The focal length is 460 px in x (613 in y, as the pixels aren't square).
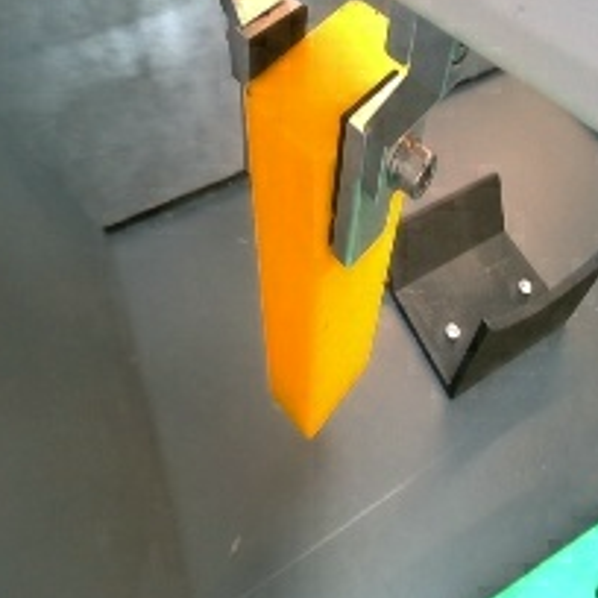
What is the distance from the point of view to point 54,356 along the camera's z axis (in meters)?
0.280

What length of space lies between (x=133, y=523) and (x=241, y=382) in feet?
0.351

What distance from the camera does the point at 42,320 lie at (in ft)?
0.939

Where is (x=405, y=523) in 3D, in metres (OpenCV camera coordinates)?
(0.070, 0.110, 0.306)

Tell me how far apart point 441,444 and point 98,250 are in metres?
0.289

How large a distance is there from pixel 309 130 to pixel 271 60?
22 mm

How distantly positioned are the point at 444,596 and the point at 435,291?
0.561 feet

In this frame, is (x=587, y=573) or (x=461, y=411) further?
(x=461, y=411)

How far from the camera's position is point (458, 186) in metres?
0.444

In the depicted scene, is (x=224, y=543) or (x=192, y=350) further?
(x=192, y=350)

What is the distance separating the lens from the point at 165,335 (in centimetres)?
35.7

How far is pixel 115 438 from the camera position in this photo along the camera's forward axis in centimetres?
28.8

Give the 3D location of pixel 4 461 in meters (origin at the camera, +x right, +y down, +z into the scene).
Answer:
(-0.147, 0.061, 0.223)

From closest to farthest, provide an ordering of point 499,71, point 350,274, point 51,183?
point 350,274
point 51,183
point 499,71

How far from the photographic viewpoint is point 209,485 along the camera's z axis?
1.014 feet

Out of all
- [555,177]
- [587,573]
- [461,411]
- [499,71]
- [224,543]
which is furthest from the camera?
[499,71]

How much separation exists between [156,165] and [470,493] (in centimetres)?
31.7

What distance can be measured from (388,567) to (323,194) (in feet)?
0.742

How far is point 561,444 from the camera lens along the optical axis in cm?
33.5

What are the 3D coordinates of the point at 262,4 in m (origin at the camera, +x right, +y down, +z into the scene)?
(-0.010, -0.061, 0.125)

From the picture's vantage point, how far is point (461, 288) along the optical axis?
1.252 feet

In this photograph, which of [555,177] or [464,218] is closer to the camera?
[464,218]

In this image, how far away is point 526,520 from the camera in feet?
1.019
